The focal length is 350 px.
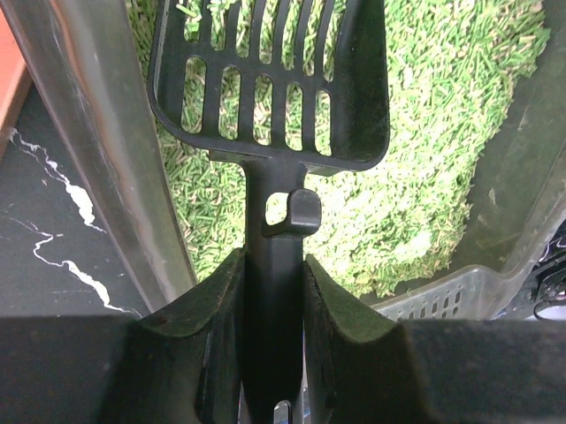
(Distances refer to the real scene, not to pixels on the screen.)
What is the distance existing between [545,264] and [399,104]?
0.390 m

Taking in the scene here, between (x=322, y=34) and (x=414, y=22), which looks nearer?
(x=322, y=34)

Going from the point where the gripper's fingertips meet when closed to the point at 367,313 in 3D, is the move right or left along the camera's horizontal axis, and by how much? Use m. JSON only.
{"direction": "right", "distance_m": 0.023}

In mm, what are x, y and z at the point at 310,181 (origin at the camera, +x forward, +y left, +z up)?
(227, -22, 21)

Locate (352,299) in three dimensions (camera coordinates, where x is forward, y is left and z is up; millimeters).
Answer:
(92, -20, -22)

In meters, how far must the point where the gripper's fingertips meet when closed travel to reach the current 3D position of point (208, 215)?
0.072

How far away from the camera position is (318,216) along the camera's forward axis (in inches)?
4.39

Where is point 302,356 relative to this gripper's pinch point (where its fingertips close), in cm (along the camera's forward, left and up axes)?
(-3.0, -1.1, -3.0)

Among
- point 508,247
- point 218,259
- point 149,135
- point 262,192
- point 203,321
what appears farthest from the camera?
point 508,247

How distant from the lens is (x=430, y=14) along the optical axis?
185 mm

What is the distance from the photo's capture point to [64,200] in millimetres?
194

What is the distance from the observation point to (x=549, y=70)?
200mm

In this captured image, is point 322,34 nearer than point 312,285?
No

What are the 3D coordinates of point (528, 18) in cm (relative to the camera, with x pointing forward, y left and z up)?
(19.1, -14.0, 11.0)

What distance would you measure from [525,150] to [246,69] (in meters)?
0.197

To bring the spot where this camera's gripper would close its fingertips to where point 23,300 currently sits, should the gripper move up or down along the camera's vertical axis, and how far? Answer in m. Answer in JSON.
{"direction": "down", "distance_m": 0.038}

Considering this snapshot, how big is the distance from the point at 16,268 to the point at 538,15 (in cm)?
33.7

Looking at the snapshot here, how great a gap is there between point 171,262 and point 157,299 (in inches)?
1.48

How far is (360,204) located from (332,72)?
0.106 metres

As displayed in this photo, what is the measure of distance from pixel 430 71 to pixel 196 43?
0.462ft

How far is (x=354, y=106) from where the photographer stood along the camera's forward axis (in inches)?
6.40

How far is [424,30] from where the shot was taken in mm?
188

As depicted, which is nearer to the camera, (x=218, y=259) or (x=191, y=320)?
(x=191, y=320)

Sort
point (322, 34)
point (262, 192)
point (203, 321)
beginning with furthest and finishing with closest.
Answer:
1. point (322, 34)
2. point (262, 192)
3. point (203, 321)

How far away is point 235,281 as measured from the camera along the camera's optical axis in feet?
0.353

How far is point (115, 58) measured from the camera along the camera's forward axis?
7.9 cm

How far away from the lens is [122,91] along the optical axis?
8.3 cm
